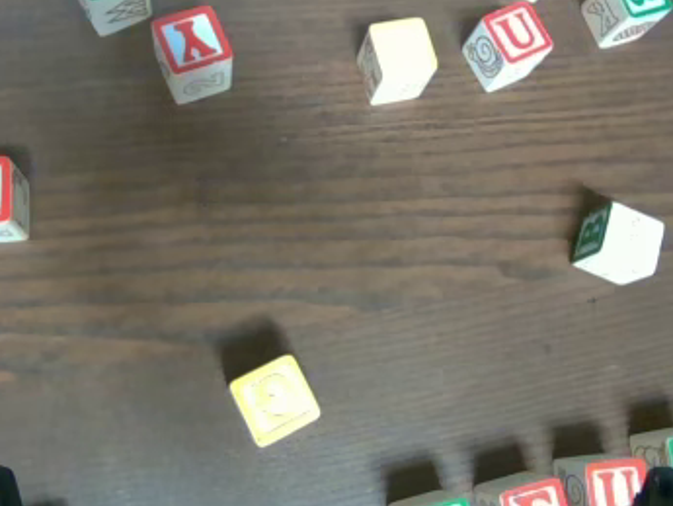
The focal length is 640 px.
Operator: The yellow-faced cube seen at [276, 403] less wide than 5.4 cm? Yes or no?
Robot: Yes
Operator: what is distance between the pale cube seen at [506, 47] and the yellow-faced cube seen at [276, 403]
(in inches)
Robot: ~8.4 in
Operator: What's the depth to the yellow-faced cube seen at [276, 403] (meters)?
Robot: 0.270 m, roughly.
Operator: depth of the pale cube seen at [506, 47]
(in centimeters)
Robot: Estimated at 32.5 cm.
